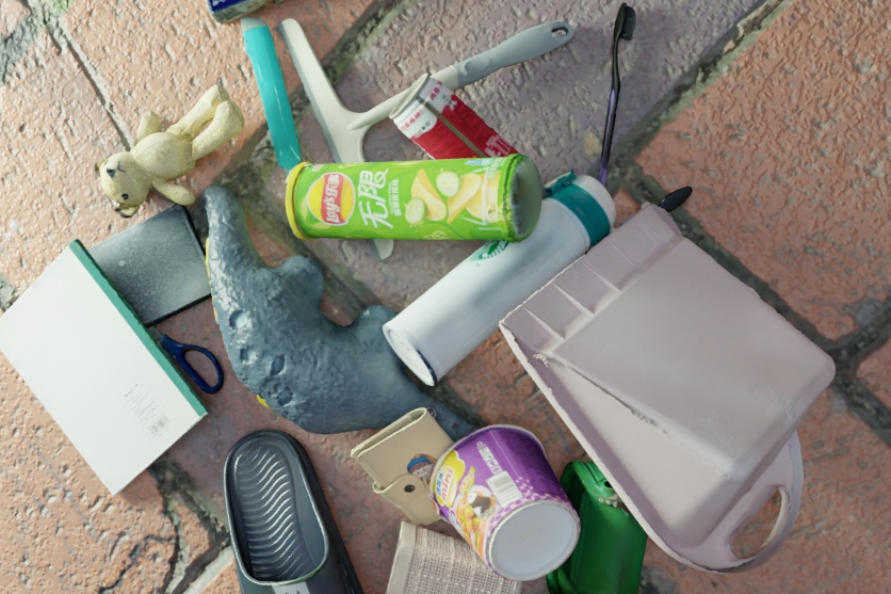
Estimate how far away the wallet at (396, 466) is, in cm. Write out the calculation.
Edges: (379, 430), (438, 520)
Actual size across the view ≈ 9.7 cm
Size in the image = sqrt((438 - 379)^2 + (520 - 430)^2) = 108 px
Focal length ≈ 980 px
Distance = focal length * actual size / size in the image = 980 * 9.7 / 108 = 88.0 cm
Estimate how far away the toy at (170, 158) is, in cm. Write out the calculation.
Edges: (227, 92), (116, 211)
Actual size across the view ≈ 15.3 cm
Size in the image = sqrt((227 - 116)^2 + (211 - 92)^2) = 163 px
Distance = focal length * actual size / size in the image = 980 * 15.3 / 163 = 92.0 cm
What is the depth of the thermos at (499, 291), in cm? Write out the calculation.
Edges: (402, 362), (603, 185)
Actual size across the view ≈ 23.1 cm
Size in the image = sqrt((603 - 402)^2 + (362 - 185)^2) = 268 px
Distance = focal length * actual size / size in the image = 980 * 23.1 / 268 = 84.5 cm
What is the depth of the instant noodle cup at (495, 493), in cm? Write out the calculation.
Edges: (468, 434), (542, 577)
Actual size across the view ≈ 13.7 cm
Size in the image = sqrt((542 - 468)^2 + (577 - 434)^2) = 161 px
Distance = focal length * actual size / size in the image = 980 * 13.7 / 161 = 83.4 cm
